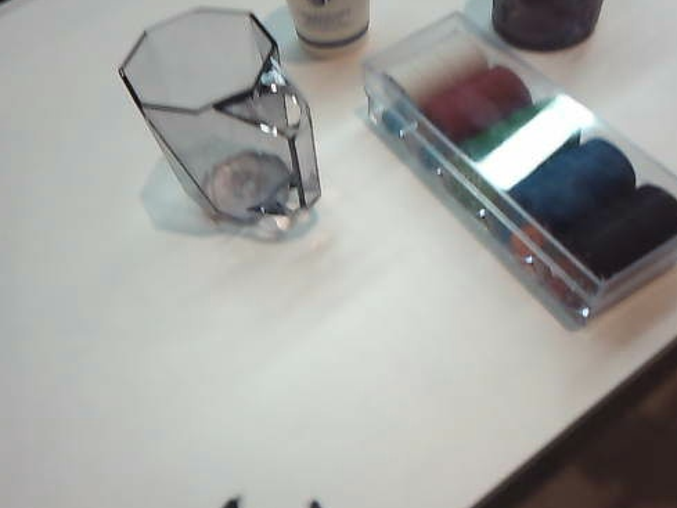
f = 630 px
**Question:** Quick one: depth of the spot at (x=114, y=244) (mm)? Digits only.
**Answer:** 390

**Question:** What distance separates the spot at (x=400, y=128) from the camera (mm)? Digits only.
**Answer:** 397

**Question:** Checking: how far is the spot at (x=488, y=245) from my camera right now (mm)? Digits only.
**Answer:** 357

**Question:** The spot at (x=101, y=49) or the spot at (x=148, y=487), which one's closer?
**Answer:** spot at (x=148, y=487)

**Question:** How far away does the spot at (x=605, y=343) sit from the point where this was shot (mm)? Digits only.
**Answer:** 316

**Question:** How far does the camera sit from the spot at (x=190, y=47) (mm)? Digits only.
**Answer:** 350

